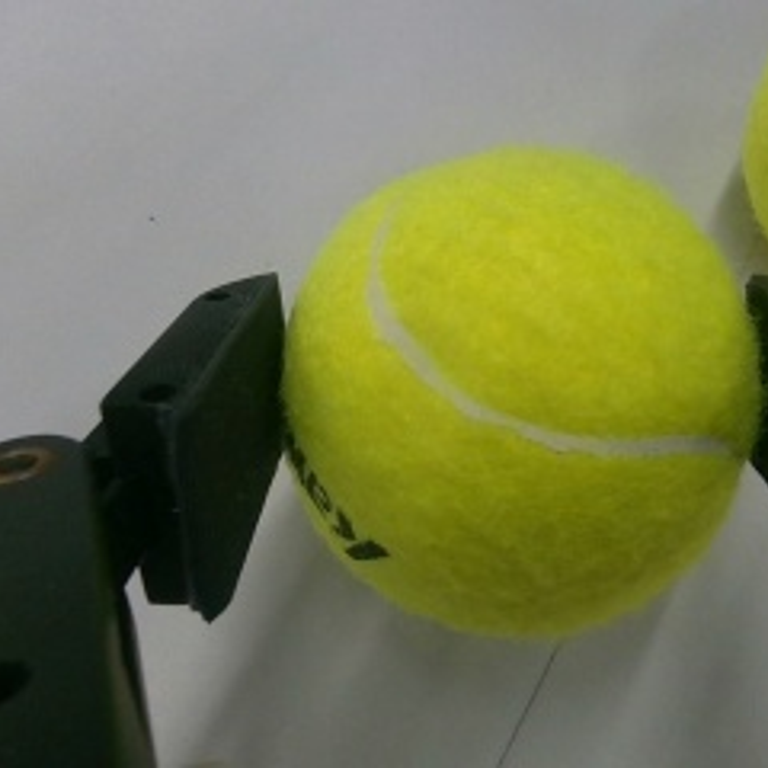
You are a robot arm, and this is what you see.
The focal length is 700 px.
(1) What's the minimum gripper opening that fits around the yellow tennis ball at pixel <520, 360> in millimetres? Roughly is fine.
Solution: 54 millimetres
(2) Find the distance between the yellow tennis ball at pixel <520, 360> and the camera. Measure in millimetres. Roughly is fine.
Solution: 63 millimetres
